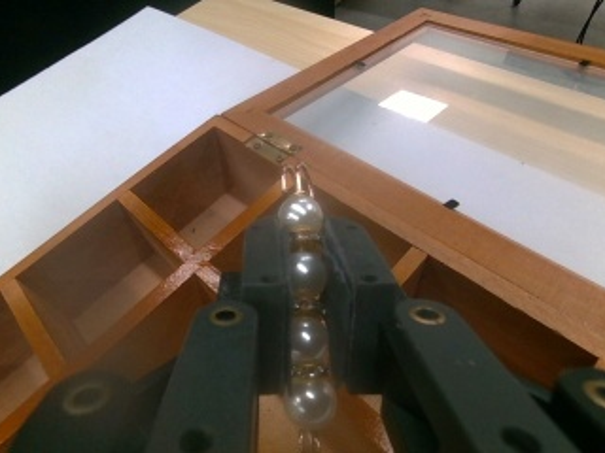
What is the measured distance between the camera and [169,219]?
0.223 metres

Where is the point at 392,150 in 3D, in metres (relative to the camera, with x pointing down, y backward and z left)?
(-0.045, -0.248, -0.052)

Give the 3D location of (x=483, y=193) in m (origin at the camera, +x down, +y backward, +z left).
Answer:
(-0.017, -0.223, -0.093)

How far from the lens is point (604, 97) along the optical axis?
232mm

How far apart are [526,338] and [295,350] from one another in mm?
100

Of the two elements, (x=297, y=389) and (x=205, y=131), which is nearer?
(x=297, y=389)

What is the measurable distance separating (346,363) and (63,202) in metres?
0.256

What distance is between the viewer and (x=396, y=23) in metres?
0.293

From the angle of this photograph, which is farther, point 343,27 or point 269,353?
point 343,27

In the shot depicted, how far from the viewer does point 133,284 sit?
0.216 metres

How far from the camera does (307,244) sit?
9.2 cm

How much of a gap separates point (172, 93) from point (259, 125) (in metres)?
0.148

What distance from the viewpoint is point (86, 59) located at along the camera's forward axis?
0.374m

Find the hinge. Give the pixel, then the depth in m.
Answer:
(271,144), 0.199 m

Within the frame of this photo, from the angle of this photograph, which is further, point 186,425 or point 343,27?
point 343,27

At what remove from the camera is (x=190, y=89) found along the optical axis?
1.053ft

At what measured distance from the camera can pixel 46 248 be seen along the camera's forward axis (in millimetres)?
176

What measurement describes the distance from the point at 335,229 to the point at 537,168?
17.9 centimetres
